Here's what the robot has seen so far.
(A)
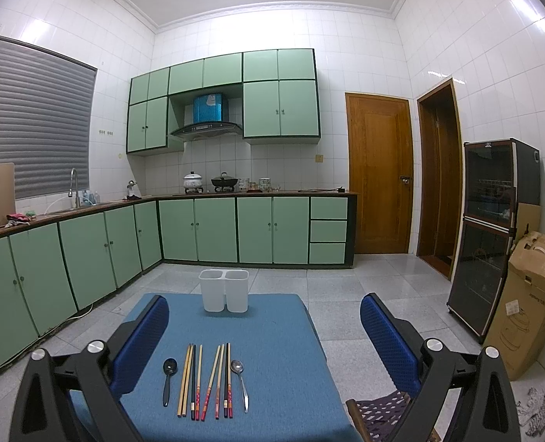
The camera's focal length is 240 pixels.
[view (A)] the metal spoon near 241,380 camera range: 0.42 m
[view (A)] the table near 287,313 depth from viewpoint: 0.71 m
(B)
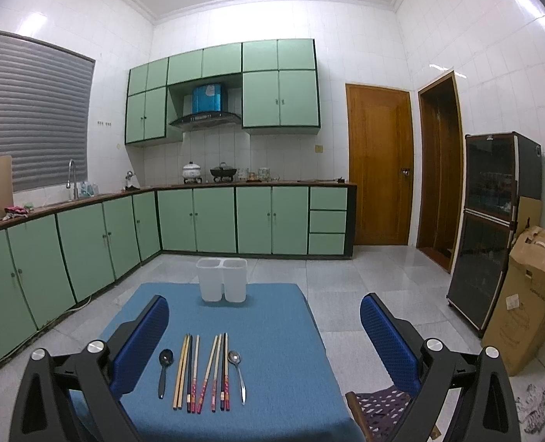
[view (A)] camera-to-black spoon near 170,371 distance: 0.41 m
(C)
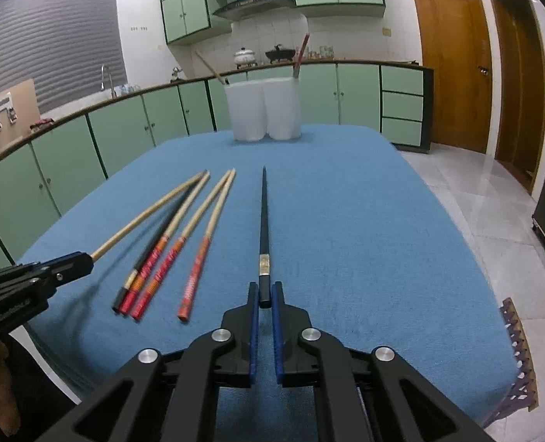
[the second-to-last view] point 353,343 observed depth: 1.15 m
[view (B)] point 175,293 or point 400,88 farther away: Point 400,88
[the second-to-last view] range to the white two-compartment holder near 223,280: 0.69 m
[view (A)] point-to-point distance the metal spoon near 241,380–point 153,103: 2.99 m
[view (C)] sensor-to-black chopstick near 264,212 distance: 0.21 m
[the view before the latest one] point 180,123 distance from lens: 2.34 m
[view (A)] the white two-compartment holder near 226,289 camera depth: 0.69 m
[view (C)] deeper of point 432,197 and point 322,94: Point 322,94
